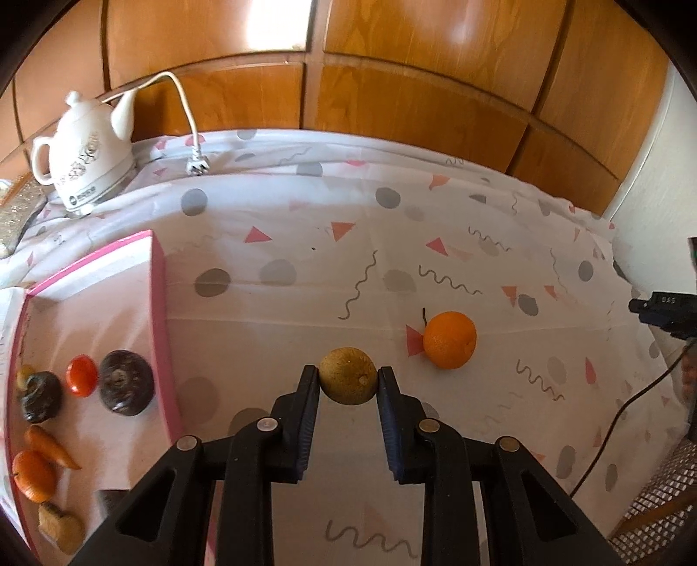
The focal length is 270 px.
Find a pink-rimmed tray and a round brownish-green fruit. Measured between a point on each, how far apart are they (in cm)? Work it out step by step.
Pink-rimmed tray: pixel (158, 305), depth ≈ 15.5 cm
Round brownish-green fruit: pixel (349, 379), depth ≈ 10.4 cm
Offset in the image plane ≈ 13.6 cm
Depth offset = 15.5 - 10.4 = 5.1 cm
Total distance = √(offset in the image plane² + depth offset²) = √(13.6² + 5.1²) = 14.5 cm
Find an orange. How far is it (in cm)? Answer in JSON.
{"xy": [450, 340], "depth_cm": 16.5}
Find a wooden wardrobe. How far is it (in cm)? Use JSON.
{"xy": [392, 87], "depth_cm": 29.9}
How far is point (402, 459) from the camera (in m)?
0.064
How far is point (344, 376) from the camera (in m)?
0.104
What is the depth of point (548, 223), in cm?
33.0
